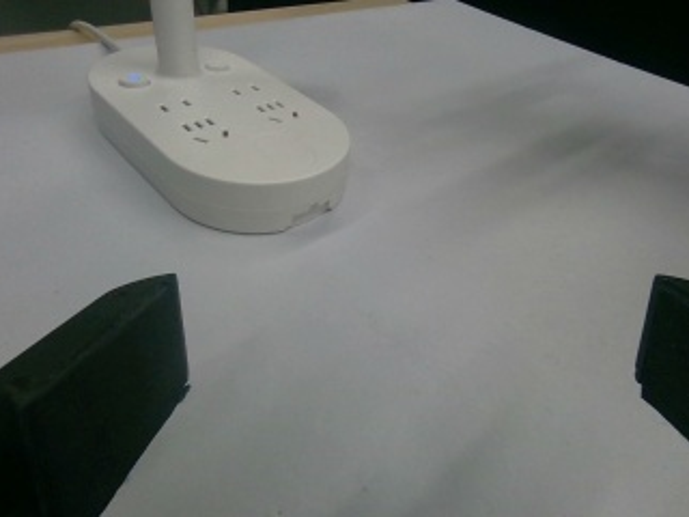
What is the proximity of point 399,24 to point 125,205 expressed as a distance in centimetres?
39.2

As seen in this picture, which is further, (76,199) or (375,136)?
(375,136)

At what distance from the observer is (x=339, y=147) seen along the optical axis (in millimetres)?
242

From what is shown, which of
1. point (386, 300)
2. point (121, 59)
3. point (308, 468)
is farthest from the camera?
point (121, 59)

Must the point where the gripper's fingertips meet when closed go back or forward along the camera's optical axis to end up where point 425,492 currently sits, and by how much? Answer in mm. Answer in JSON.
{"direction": "forward", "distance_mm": 36}

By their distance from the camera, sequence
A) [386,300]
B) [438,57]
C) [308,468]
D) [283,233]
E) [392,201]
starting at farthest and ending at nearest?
[438,57] → [392,201] → [283,233] → [386,300] → [308,468]

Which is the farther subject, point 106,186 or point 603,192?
point 603,192

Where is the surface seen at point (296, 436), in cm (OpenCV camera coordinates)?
(-1.6, 6.0, 15.8)

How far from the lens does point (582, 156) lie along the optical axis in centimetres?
33.3

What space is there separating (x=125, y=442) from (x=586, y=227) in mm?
268

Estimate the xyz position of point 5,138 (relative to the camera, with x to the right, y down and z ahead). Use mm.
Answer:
(-187, -66, 266)

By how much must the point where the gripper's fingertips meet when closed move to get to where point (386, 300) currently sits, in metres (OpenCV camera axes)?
(0.003, 0.011, 0.095)

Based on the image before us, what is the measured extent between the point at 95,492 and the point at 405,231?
0.648 ft

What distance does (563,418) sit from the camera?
17.3 centimetres

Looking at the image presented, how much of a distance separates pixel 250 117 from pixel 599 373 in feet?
0.692

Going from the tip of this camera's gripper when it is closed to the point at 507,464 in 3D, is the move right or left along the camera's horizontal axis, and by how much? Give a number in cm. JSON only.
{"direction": "right", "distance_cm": 4.1}

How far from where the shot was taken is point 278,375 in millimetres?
174

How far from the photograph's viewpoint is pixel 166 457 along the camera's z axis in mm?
149

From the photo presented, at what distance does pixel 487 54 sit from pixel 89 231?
1.361 ft

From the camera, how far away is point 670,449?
6.59 inches

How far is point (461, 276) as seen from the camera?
8.86 inches

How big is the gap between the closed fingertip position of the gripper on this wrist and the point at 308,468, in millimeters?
76

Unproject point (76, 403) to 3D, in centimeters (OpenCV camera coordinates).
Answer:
(-3.4, 1.9, 6.1)

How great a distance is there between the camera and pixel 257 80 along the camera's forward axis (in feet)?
0.956

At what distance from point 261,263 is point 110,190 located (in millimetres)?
93

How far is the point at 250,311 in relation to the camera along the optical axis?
7.71 inches

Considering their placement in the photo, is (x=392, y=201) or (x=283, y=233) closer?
(x=283, y=233)
